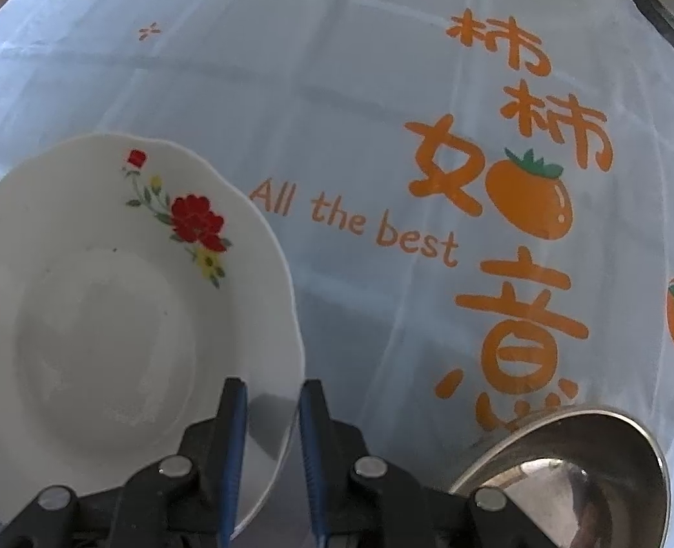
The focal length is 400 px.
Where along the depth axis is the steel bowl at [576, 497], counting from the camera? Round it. 6 in
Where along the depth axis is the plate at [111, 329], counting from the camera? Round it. 6 in
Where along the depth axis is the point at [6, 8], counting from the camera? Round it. 10 in
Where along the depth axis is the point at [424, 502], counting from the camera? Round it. 3 in
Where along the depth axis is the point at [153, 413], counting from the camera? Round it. 5 in
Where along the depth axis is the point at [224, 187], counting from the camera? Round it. 5 in
